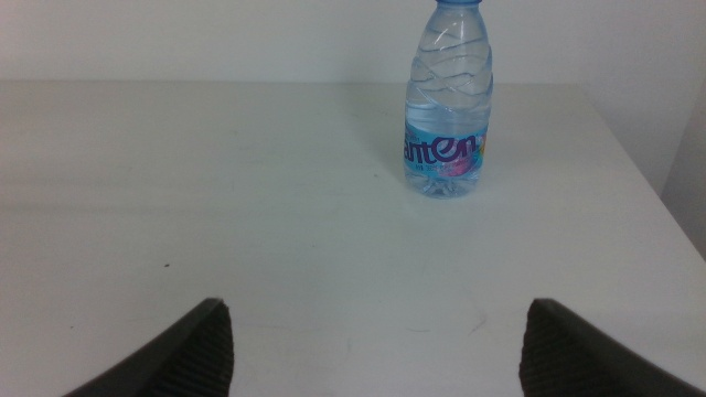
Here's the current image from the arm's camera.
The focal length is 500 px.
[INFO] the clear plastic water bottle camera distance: 14.0 inches.
